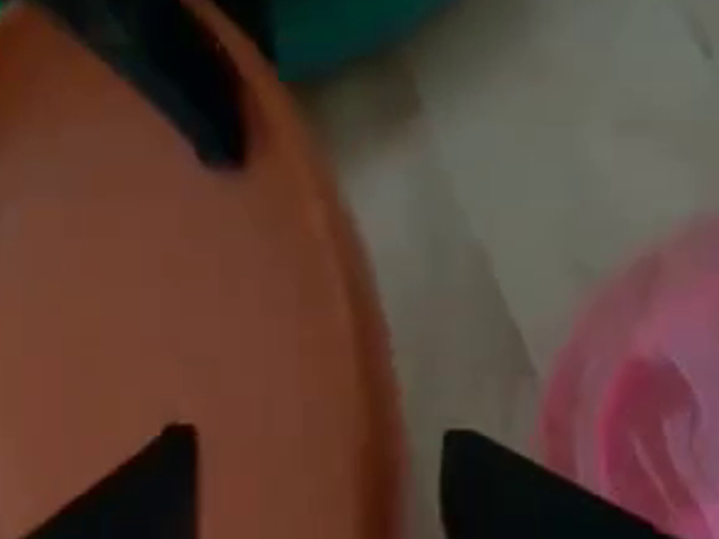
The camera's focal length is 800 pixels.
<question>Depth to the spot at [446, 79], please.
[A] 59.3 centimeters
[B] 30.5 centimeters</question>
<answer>[B] 30.5 centimeters</answer>
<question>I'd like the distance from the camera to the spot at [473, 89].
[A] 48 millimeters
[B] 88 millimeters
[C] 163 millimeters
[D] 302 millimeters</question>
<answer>[D] 302 millimeters</answer>
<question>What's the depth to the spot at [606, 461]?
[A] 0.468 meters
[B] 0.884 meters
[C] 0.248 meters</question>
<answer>[C] 0.248 meters</answer>
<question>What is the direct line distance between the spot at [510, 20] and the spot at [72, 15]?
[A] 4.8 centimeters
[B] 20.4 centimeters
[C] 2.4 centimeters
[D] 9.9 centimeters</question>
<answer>[B] 20.4 centimeters</answer>
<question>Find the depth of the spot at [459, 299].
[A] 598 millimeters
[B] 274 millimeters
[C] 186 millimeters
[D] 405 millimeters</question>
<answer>[B] 274 millimeters</answer>
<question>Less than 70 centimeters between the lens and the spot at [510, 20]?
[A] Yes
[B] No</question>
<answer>[A] Yes</answer>
